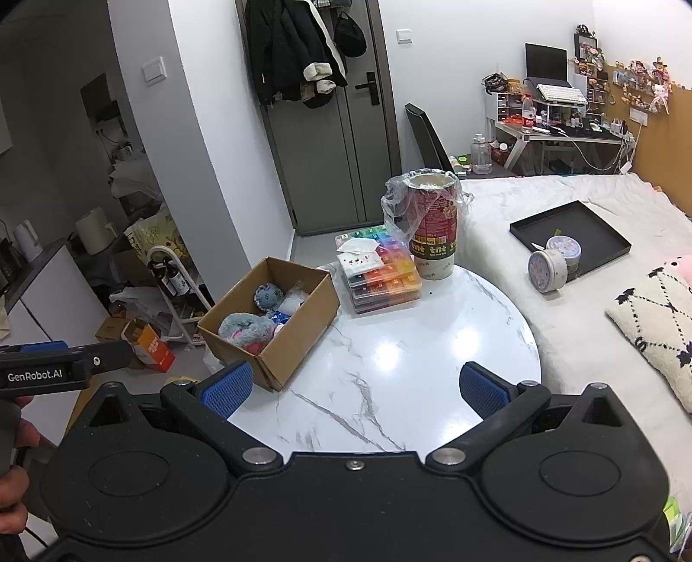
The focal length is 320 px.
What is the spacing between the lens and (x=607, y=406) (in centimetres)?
6.4

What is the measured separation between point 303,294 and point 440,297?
26.2 cm

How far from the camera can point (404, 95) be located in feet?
5.56

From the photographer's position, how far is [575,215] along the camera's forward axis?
3.719 ft

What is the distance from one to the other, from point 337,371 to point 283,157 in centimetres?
175.9

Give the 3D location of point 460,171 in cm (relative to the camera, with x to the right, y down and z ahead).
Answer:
(60.2, -64.6, 168.7)

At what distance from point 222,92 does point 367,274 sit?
1128 millimetres

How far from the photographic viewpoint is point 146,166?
1050mm

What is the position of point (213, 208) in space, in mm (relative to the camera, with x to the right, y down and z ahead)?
(-539, -292, 1118)

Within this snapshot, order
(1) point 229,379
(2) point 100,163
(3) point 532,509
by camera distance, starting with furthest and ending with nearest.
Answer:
(2) point 100,163 > (1) point 229,379 > (3) point 532,509

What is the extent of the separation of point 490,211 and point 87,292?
2.25 m

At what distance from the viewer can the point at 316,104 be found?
64.90 inches

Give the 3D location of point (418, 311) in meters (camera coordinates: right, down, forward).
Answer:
(0.118, 0.048, 0.591)

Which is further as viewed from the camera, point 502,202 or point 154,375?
point 154,375

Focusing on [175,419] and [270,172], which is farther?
[270,172]

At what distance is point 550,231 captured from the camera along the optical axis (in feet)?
3.61

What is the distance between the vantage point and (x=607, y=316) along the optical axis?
766mm

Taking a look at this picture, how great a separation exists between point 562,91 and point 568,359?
5.791 feet

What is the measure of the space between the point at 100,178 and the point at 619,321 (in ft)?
9.89

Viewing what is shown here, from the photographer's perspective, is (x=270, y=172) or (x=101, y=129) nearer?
(x=270, y=172)

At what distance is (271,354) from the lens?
0.45 meters

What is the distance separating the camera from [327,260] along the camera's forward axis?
6.593 feet

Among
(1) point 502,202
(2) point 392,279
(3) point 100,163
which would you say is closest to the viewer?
(2) point 392,279
